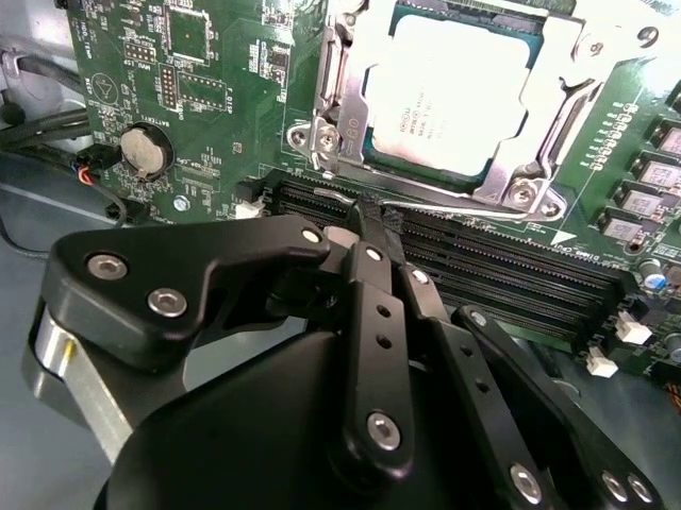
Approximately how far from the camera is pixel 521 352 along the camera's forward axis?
0.360ft

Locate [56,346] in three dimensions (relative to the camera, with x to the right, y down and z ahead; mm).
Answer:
(-48, 16, 71)

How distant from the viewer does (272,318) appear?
0.368 ft

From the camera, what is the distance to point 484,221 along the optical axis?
6.18 inches

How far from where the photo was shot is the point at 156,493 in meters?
0.05

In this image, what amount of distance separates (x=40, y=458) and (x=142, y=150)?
0.12 m

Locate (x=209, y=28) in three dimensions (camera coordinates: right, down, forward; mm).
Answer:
(-45, -78, 145)

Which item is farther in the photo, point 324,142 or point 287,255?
point 324,142

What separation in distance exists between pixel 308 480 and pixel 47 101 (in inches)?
8.85

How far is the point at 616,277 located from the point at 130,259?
157 millimetres

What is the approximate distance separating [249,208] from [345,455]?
0.387 ft

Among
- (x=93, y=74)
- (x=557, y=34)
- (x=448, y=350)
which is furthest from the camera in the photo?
(x=93, y=74)

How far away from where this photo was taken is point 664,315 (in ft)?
0.46

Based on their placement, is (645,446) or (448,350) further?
(645,446)

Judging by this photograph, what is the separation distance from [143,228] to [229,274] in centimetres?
1.9

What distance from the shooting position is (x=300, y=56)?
5.57 inches

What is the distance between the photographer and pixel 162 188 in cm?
19.2

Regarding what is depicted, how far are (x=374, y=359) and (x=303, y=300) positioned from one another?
3.9cm

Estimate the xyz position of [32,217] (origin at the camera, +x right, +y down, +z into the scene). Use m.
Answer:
(-0.144, -0.017, 0.197)

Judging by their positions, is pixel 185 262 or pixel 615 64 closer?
pixel 185 262

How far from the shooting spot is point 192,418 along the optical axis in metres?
0.06

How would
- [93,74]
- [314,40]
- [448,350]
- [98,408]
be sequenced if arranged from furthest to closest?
[93,74], [314,40], [448,350], [98,408]

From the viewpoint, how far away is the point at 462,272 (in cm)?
17.0
